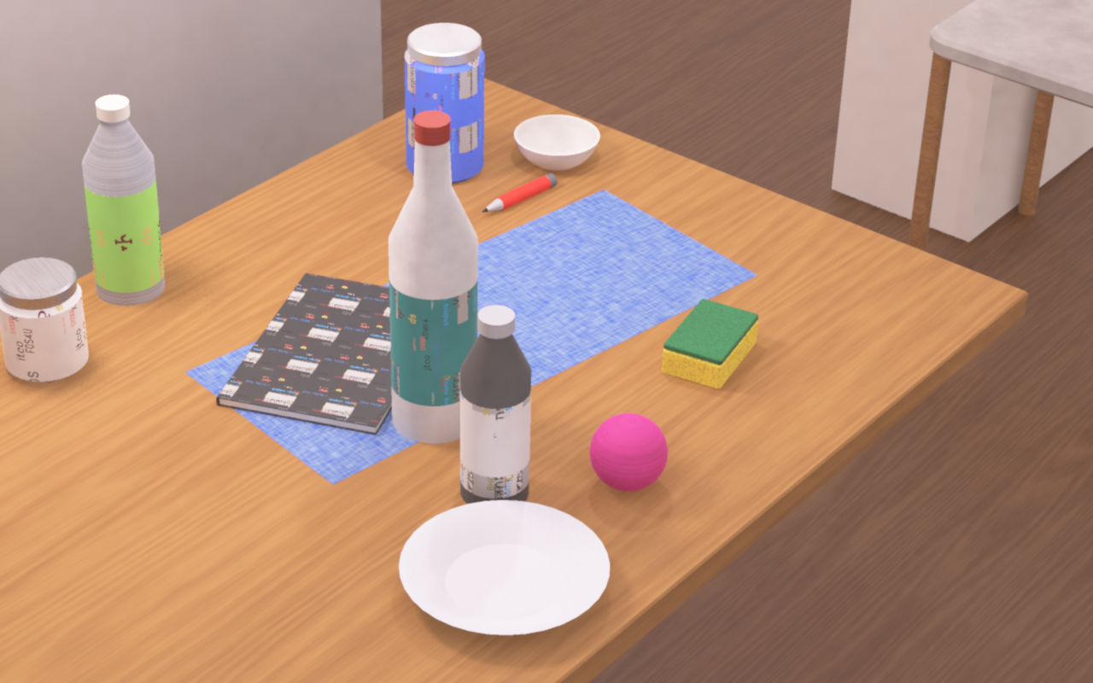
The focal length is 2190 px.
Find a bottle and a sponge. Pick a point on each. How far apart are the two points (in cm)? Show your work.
Bottle: at (431, 292), depth ≈ 184.3 cm
Sponge: at (710, 343), depth ≈ 201.3 cm
Offset in the image plane ≈ 25.0 cm
Depth offset = 201.3 - 184.3 = 17.0 cm
Straight-line distance = √(offset in the image plane² + depth offset²) = √(25.0² + 17.0²) = 30.2 cm
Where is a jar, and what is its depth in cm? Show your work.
Location: (448, 90)
Edge pixels: (406, 103), (483, 103)
Apparent span = 483 - 406 = 77 px
Actual span ≈ 8.0 cm
Distance = focal length · actual span / apparent span = 2190 · 8.0 / 77 = 227.5 cm
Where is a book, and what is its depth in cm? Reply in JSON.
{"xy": [321, 358], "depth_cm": 202.2}
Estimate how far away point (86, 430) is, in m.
1.936
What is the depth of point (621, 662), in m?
2.692
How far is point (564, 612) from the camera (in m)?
1.723
